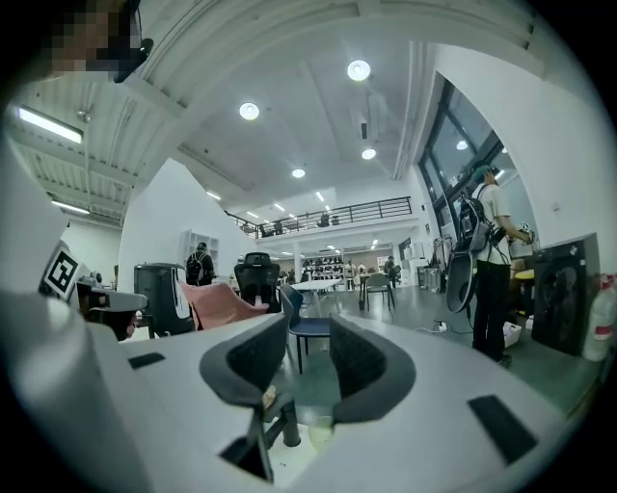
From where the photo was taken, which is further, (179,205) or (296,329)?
(179,205)

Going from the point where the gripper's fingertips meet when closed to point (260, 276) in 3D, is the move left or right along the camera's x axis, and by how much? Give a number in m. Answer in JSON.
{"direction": "left", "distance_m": 0.543}

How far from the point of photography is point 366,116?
10.523ft

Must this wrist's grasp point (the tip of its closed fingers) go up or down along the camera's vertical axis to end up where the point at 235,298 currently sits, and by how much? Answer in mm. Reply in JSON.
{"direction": "down", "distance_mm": 357}

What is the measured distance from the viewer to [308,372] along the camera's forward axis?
3.404ft

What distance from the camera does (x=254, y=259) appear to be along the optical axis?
157.1 cm

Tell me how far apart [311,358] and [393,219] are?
213.17 inches

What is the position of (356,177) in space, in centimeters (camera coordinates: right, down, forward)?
(209.8, -297.7, 598.8)

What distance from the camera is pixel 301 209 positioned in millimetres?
7201

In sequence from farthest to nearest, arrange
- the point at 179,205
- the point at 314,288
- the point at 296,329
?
1. the point at 179,205
2. the point at 314,288
3. the point at 296,329

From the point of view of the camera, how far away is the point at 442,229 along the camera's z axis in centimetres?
349.5

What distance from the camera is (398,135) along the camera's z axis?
152.49 inches

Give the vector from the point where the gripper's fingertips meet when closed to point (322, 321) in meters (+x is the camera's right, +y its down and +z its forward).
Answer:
(0.136, 0.696, 1.206)

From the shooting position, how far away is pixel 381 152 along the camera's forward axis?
475.5 cm

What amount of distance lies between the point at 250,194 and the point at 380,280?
741.7 cm

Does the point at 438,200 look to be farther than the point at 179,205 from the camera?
Yes

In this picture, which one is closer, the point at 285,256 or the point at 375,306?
the point at 375,306

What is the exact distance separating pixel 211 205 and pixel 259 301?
3457 mm

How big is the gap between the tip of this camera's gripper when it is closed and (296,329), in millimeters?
1236

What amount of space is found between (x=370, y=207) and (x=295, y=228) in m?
3.519

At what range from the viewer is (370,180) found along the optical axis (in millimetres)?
5813

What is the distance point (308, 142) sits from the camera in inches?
187.83

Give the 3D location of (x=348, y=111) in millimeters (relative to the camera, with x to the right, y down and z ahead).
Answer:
(1236, -4191, 3534)

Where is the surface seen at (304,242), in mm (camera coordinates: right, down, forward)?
(-224, -93, 6481)

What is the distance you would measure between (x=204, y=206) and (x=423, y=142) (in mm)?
6582

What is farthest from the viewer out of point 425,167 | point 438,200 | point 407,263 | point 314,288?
point 407,263

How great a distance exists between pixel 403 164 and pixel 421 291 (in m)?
4.460
